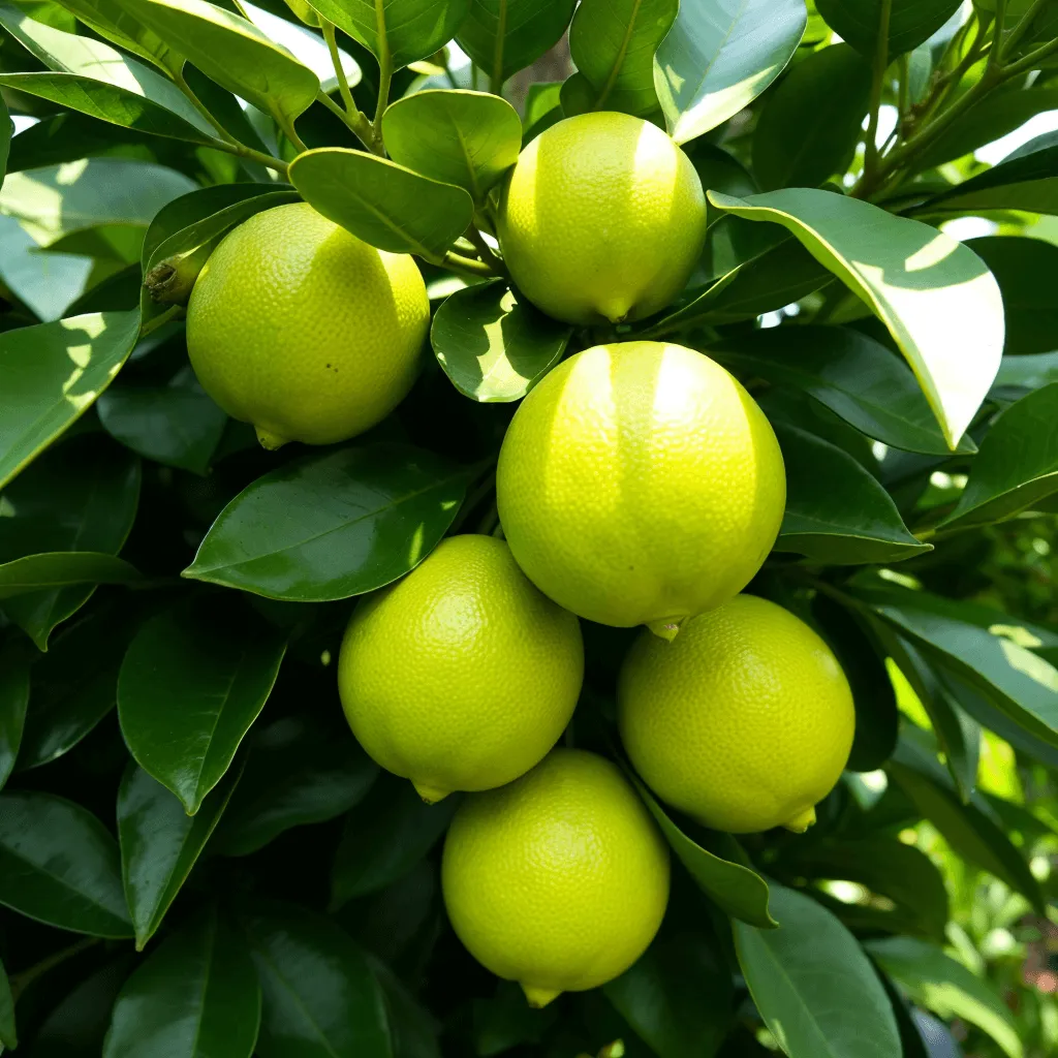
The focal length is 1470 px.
In this picture, how far from the camera is the pale yellow-green lime at x=641, y=486?
About 0.295 m.
What's the range from the camera to the dark green leaf at x=904, y=289?
About 0.276 m.
Looking at the picture, what's the actual width of the pale yellow-green lime at x=641, y=486?
About 0.059 m.
